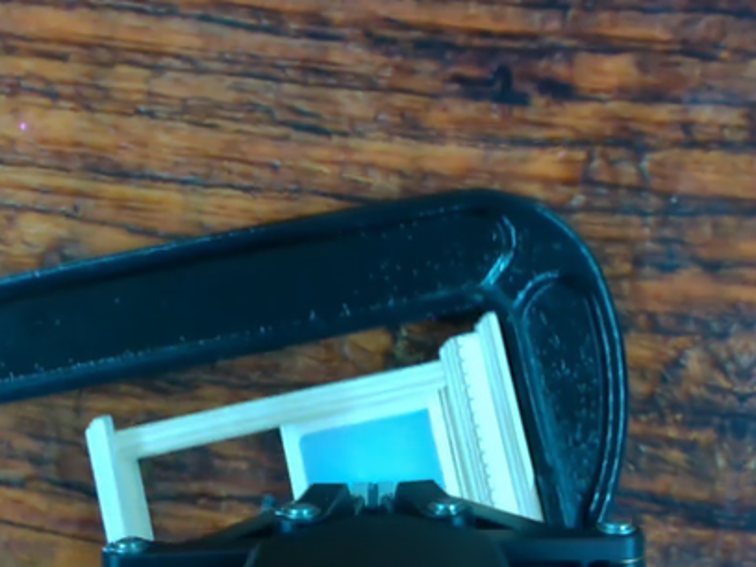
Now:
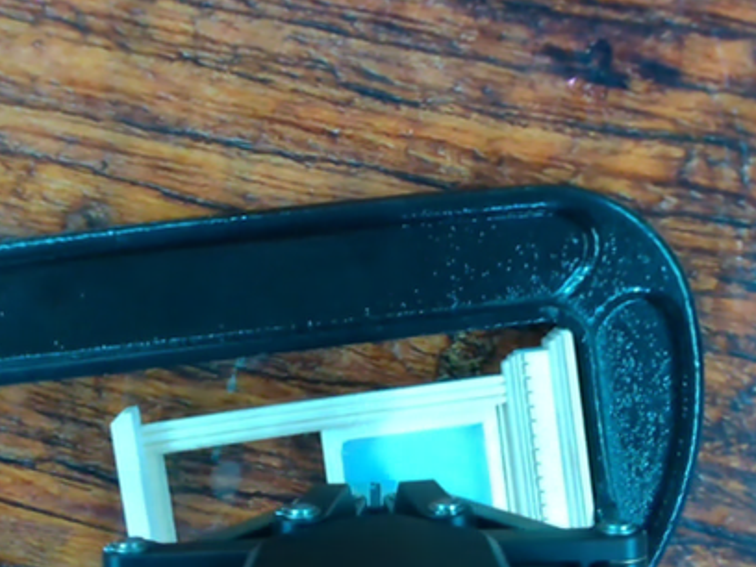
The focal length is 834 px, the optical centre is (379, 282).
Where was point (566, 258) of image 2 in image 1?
[487, 252]
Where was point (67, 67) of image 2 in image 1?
[40, 129]
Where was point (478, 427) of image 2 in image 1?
[424, 412]
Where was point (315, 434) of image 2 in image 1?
[275, 430]
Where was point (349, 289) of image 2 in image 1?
[295, 296]
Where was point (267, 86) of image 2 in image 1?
[214, 129]
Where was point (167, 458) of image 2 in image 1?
[141, 462]
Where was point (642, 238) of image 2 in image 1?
[554, 229]
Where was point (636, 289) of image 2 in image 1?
[553, 274]
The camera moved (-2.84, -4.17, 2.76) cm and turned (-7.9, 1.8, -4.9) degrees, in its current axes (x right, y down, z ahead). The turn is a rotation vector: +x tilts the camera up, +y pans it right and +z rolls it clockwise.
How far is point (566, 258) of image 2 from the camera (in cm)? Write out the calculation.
In image 1: (487, 252)
Lens distortion: small
With the camera's turn undone = (487, 252) rotated by (7.9, -1.8, 4.9) degrees = (469, 144)
Disparity in y = 144 - 258 = -114 px
Pixels from centre = 144 - 282 = -138 px
Depth = (focal length · move down - pixels from centre · move ahead) / disparity = (834 · (-4.17) - (-138) · 2.76) / (-114) = (-3477.78 - (-380.88)) / (-114) = -3096.9 / (-114) = 27.2 cm
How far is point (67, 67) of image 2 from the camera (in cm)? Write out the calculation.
In image 1: (40, 129)
Lens distortion: small
With the camera's turn undone = (40, 129) rotated by (7.9, -1.8, 4.9) degrees = (15, -28)
Disparity in y = -28 - 67 = -95 px
Pixels from centre = -28 - 282 = -310 px
Depth = (focal length · move down - pixels from centre · move ahead) / disparity = (834 · (-4.17) - (-310) · 2.76) / (-95) = (-3477.78 - (-855.6)) / (-95) = -2622.18 / (-95) = 27.6 cm
